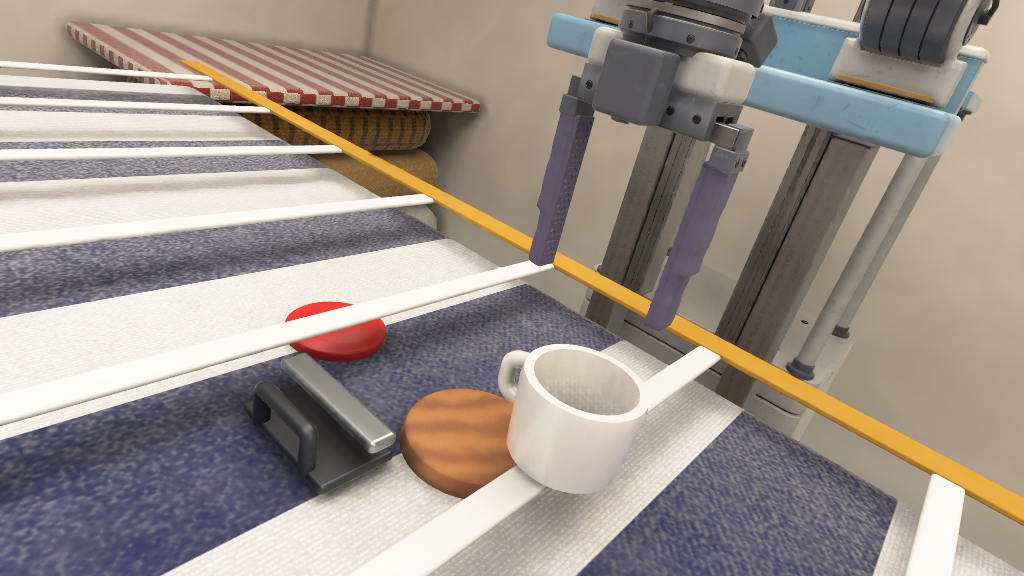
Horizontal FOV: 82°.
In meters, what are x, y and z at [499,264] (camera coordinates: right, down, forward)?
(-0.053, -0.099, 2.497)

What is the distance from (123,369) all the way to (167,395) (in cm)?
6.2

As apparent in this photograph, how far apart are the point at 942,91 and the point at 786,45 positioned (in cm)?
24.2

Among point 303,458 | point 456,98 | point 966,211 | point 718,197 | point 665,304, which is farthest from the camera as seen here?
point 456,98

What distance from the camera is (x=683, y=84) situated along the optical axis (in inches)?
11.65

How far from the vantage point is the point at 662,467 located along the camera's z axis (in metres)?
0.479

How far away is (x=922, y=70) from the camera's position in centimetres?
67.9

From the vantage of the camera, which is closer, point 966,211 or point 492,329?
point 492,329

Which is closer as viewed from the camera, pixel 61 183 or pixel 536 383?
pixel 536 383

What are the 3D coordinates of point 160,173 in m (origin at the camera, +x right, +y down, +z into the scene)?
(-0.463, -0.151, 0.779)

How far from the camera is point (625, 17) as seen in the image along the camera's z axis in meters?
0.303

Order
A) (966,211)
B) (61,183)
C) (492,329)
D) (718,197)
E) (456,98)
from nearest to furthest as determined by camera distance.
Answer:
(718,197)
(492,329)
(61,183)
(966,211)
(456,98)

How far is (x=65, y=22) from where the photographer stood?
191.4cm

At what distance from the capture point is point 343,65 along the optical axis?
237.2cm

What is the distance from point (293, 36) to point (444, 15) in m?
0.648

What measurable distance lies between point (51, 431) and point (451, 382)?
0.277m

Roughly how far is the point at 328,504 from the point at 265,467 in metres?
0.051

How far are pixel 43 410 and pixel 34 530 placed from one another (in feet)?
0.205

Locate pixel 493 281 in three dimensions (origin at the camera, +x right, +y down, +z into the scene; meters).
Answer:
(-0.019, -0.007, 0.606)

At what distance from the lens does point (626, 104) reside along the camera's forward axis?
0.295 meters

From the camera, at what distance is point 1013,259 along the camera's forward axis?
142.0 centimetres

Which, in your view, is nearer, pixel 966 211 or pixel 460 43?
pixel 966 211

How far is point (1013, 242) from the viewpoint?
1.414 metres
